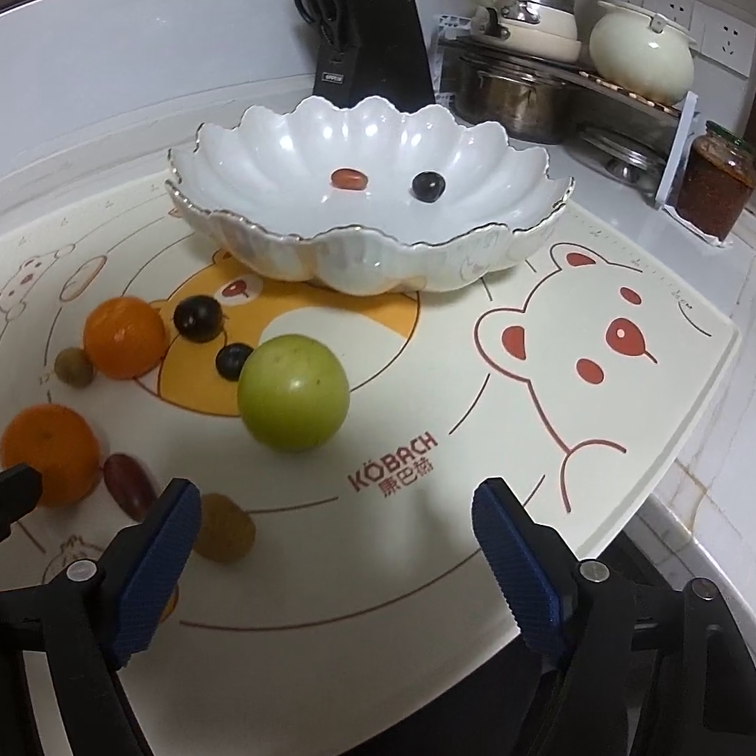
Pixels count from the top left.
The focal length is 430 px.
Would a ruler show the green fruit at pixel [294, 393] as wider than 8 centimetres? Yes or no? No
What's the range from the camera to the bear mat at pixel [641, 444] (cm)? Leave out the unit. 18.7
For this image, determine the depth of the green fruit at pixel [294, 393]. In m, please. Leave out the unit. 0.164
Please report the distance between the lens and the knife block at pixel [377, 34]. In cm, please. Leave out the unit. 40.3
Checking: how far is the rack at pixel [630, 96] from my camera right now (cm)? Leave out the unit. 35.2
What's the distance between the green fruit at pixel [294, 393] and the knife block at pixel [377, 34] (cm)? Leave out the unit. 48.3
